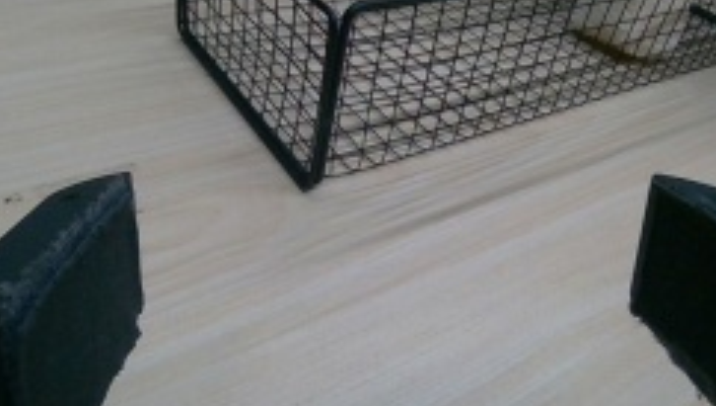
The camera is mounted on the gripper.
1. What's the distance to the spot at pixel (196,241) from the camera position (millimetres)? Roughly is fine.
239 millimeters
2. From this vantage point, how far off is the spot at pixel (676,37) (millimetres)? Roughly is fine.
391 millimeters
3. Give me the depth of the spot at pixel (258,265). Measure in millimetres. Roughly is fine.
234 millimeters
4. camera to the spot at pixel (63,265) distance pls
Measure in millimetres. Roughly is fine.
72 millimeters
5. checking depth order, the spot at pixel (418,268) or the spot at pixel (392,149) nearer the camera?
the spot at pixel (418,268)
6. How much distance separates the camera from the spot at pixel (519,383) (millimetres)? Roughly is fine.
211 millimeters
